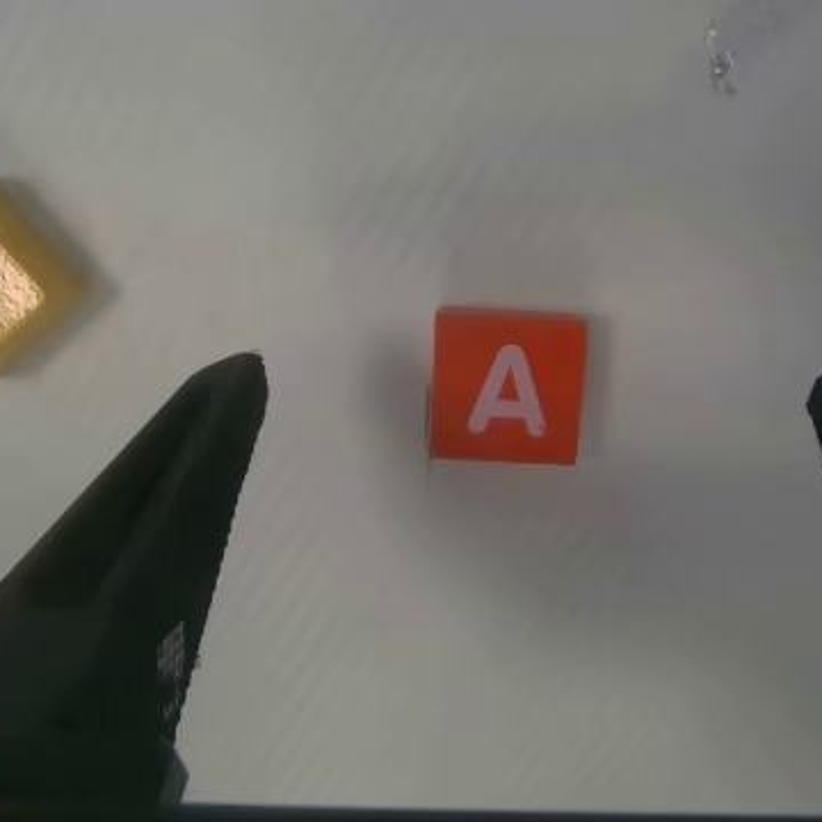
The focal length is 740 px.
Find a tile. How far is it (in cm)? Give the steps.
Location: (512, 387)
Edge pixels: (434, 382), (583, 389)
Size in the image = √((583 − 434)² + (389 − 382)²) = 149 px
Real size ≈ 2.9 cm
Depth = focal length × real size / size in the image = 740 × 2.9 / 149 = 14.4 cm
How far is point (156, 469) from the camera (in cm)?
9.7
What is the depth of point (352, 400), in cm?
15.8
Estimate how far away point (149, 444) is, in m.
0.098
